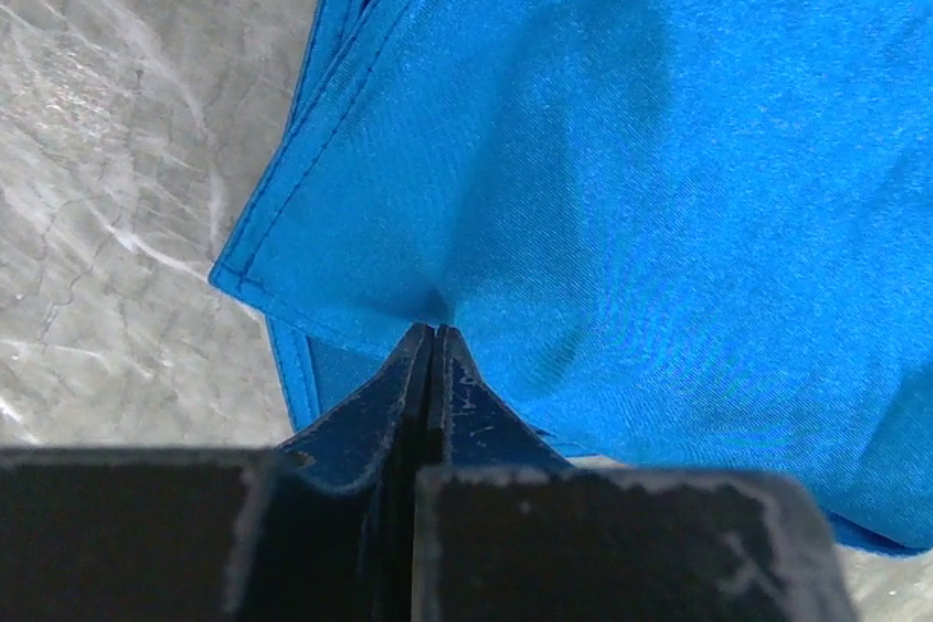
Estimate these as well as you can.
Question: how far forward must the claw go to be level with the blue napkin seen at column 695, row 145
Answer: 37 mm more.

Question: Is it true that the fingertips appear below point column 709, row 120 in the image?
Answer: Yes.

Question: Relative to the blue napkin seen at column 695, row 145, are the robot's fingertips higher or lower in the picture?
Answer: The robot's fingertips are lower in the picture.

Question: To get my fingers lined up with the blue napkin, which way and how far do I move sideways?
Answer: Roughly 60 mm to the right for the blue napkin.

